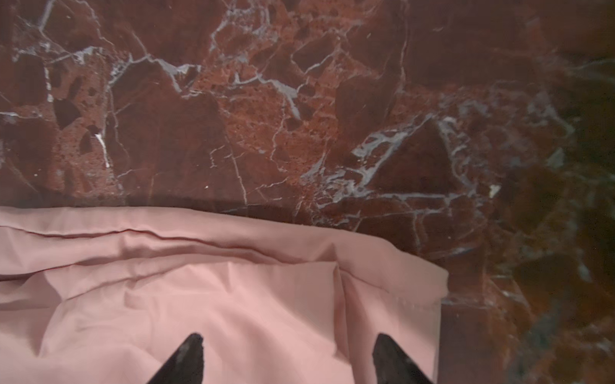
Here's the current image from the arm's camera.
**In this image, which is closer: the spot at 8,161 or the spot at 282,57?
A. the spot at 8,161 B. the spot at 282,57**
B. the spot at 282,57

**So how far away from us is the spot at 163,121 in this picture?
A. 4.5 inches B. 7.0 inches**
B. 7.0 inches

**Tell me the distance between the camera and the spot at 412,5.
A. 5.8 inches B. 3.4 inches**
A. 5.8 inches

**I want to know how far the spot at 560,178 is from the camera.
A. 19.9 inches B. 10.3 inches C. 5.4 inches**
C. 5.4 inches

